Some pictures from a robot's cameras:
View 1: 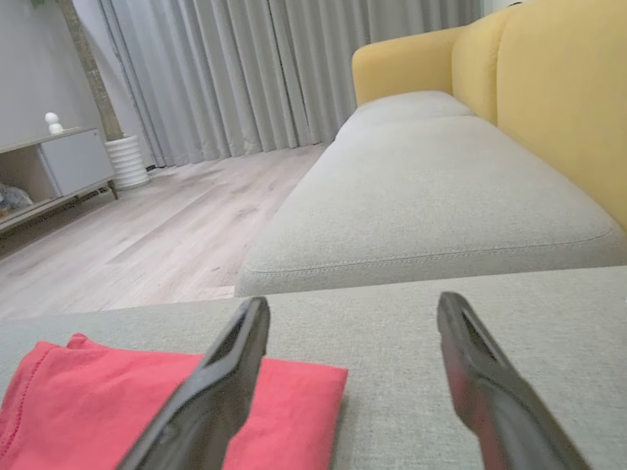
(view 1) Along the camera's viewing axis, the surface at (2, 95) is 2.65m out.
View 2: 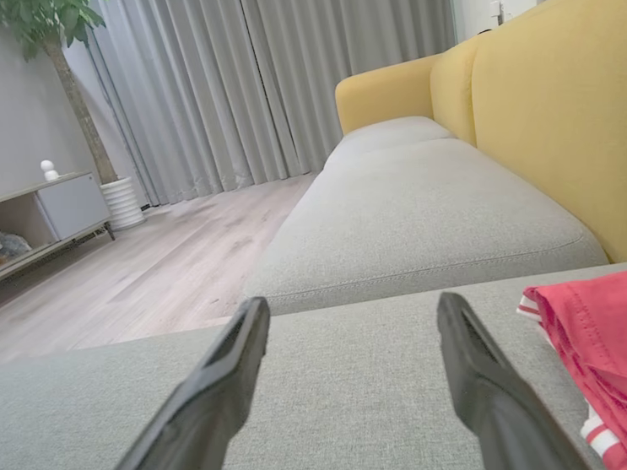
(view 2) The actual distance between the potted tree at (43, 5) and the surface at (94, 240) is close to 1.55m.
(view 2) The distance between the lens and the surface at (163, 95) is 3.78m.
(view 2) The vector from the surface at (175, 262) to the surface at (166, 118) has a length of 2.10m.
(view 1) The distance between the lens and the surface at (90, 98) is 3.32m.
